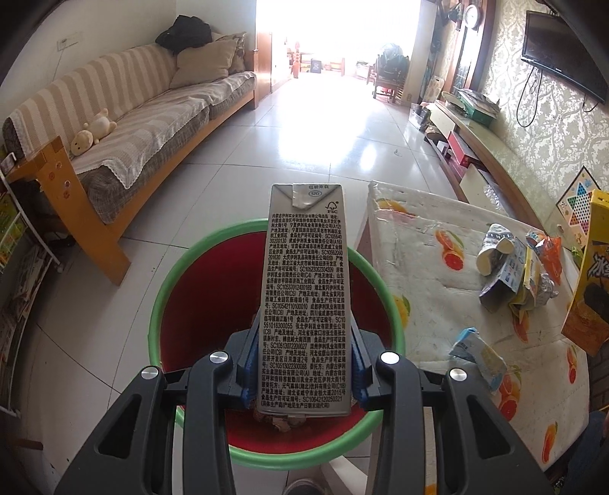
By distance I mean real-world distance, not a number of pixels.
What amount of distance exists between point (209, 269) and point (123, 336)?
2.088 ft

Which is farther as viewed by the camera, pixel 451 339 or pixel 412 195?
pixel 412 195

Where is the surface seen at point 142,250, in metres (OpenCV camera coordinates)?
(-0.650, -0.023, 0.776)

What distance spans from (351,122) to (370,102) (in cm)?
94.5

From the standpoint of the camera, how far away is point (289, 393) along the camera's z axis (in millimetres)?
77

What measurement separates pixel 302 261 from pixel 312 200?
0.106 feet

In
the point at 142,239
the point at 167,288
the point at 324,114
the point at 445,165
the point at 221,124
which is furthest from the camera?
the point at 324,114

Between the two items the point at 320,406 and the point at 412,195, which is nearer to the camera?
the point at 320,406

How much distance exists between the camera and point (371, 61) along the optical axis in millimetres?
3009

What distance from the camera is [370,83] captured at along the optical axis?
2.54 m

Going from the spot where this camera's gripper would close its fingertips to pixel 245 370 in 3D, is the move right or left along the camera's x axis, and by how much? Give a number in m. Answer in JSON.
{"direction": "left", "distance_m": 0.021}

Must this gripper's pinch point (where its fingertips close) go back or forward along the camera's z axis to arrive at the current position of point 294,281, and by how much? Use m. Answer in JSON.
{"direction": "back", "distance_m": 0.035}

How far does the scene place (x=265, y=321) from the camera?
0.09 meters

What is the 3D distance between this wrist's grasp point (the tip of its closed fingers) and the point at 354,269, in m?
0.13

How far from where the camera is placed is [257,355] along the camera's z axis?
0.275 ft

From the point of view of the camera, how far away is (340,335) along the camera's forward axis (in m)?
0.09

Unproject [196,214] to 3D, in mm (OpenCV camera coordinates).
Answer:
(-463, -179, 910)

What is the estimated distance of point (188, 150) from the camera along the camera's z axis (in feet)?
3.26

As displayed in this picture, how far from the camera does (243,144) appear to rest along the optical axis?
51.55 inches

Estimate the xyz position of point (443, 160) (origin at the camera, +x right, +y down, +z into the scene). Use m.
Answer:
(0.939, -0.651, 1.289)

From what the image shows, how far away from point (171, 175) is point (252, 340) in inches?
51.72

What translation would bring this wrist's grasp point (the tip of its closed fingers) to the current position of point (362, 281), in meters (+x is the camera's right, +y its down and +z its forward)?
(0.061, -0.008, 0.109)

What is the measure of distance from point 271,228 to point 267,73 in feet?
8.45

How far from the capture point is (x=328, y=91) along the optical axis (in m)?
2.37

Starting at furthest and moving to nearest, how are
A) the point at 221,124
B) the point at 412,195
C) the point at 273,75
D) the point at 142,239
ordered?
the point at 273,75 > the point at 221,124 > the point at 142,239 > the point at 412,195

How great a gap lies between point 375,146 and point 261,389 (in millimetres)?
1650

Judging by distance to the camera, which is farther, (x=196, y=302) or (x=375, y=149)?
(x=375, y=149)
